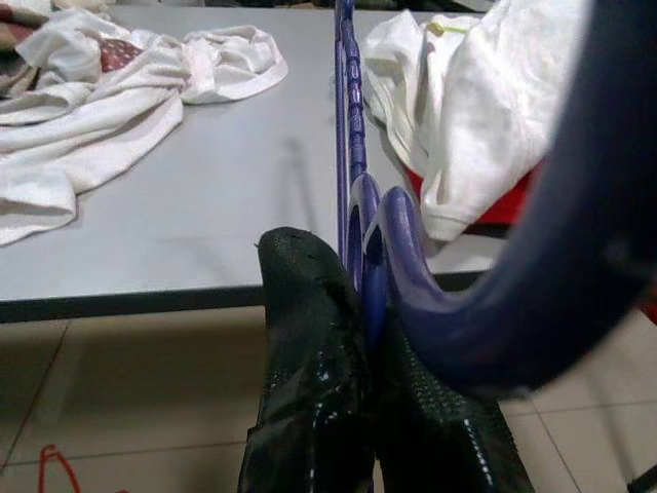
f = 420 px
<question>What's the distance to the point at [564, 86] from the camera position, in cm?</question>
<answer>25.5 cm</answer>
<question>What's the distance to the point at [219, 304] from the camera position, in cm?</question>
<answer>21.8 cm</answer>
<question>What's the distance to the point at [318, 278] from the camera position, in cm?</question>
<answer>7.2 cm</answer>
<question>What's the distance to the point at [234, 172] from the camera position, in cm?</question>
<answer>30.8 cm</answer>
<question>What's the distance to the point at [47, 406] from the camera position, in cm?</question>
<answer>88.8 cm</answer>
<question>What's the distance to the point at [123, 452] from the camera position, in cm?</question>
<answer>82.9 cm</answer>
